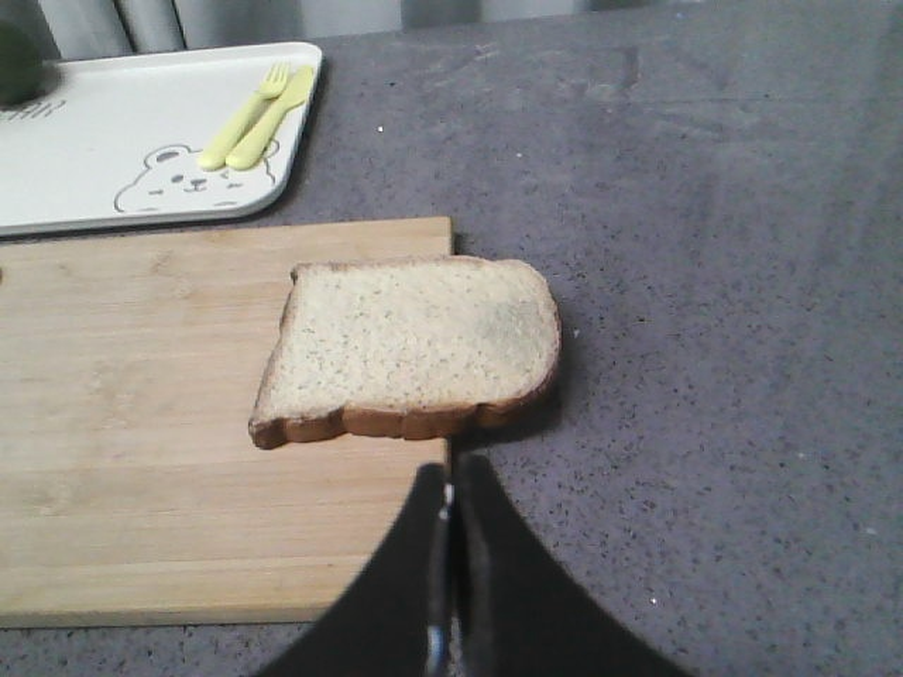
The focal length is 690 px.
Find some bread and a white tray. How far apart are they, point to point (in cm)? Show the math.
Bread: pixel (412, 349), depth ≈ 32.2 cm
White tray: pixel (102, 151), depth ≈ 55.0 cm
Offset across the image ≈ 29.4 cm
Depth offset = 55.0 - 32.2 = 22.8 cm
Total distance = √(offset across the image² + depth offset²) = √(29.4² + 22.8²) = 37.2 cm
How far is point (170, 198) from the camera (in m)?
0.491
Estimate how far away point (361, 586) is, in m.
0.077
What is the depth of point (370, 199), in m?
0.474
